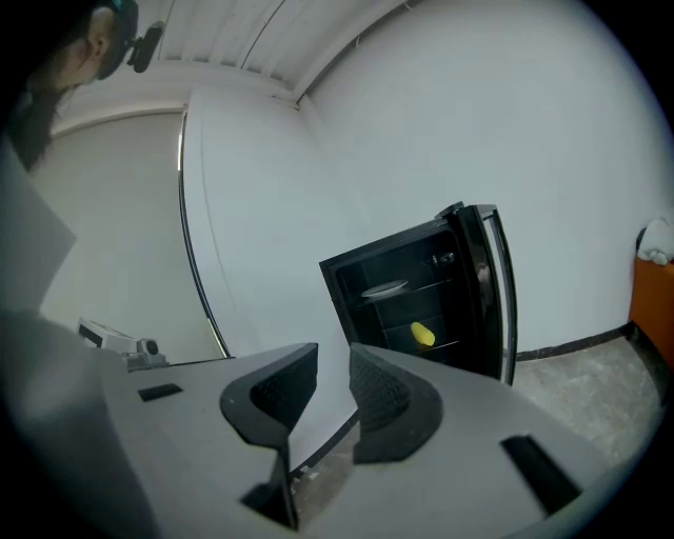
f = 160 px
Q: The spot at pixel (363, 324) is how far from the camera? Give it in cm. Answer in a sentence.
A: The camera depth at the spot at pixel (363, 324) is 51 cm.
Q: Does the camera see the spot at pixel (253, 168) at a greater distance than the spot at pixel (340, 202)? (Y/N)
A: N
Q: What distance separates the spot at pixel (326, 193) from the camera? Give it in cm. Answer in a sentence.
A: The photo places the spot at pixel (326, 193) at a depth of 112 cm.
Q: i need the depth for the spot at pixel (294, 138)
Give it in cm. Answer in a sentence.
A: The spot at pixel (294, 138) has a depth from the camera of 103 cm.
Q: What's the camera's distance to the spot at pixel (364, 227)? Give it in cm. Answer in a sentence.
A: The spot at pixel (364, 227) has a depth from the camera of 111 cm.
Q: Let me know the depth of the spot at pixel (321, 207). Give it in cm. Answer in a sentence.
A: Looking through the camera, the spot at pixel (321, 207) is about 105 cm away.
